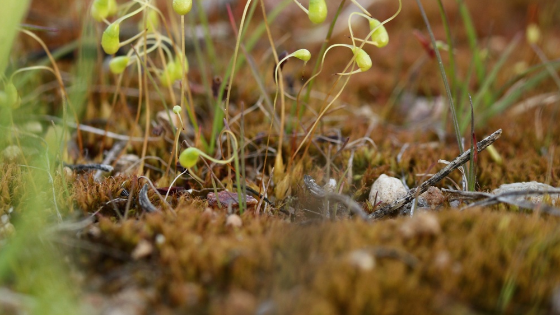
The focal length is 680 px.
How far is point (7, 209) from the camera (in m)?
0.047
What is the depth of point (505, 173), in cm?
5.6
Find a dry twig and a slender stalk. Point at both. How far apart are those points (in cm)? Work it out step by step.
Dry twig: pixel (435, 177), depth: about 5.0 cm
Slender stalk: pixel (442, 71), depth: about 5.1 cm
Difference in the image plane: about 0.8 cm
Depth difference = 5.1 - 5.0 = 0.1 cm
Total distance = sqrt(difference in the image plane^2 + depth difference^2) = sqrt(0.8^2 + 0.1^2) = 0.8 cm
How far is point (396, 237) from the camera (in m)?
0.042
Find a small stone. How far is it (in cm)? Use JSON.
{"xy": [530, 196], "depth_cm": 5.3}
